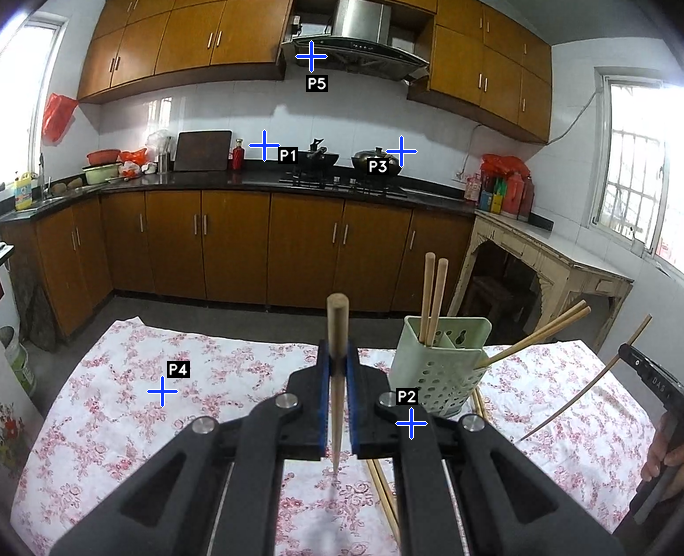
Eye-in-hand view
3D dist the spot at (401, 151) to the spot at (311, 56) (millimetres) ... 941
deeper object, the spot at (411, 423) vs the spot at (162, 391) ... spot at (162, 391)
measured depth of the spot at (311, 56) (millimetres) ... 1272
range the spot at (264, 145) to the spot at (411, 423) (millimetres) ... 1962
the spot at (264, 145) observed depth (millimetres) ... 1681
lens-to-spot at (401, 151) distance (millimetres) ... 1806
